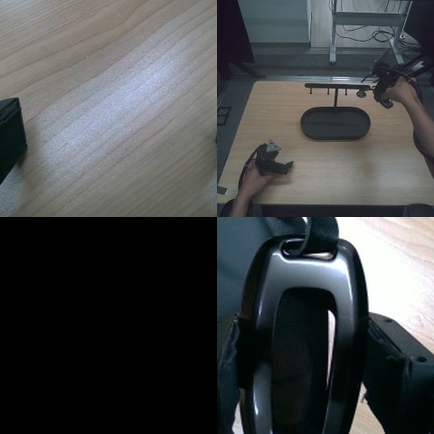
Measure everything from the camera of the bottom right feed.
distance from camera to the spot at <244, 255>:
28 cm
z offset the spot at <415, 251> from the spot at <277, 303>:
24 cm
farther object (the spot at <233, 295> | the spot at <278, 277>):
the spot at <233, 295>
the glossy dark key fob at <301, 360> vs the spot at <387, 276> closest:
the glossy dark key fob at <301, 360>
camera depth of the spot at <349, 368>:
10 cm
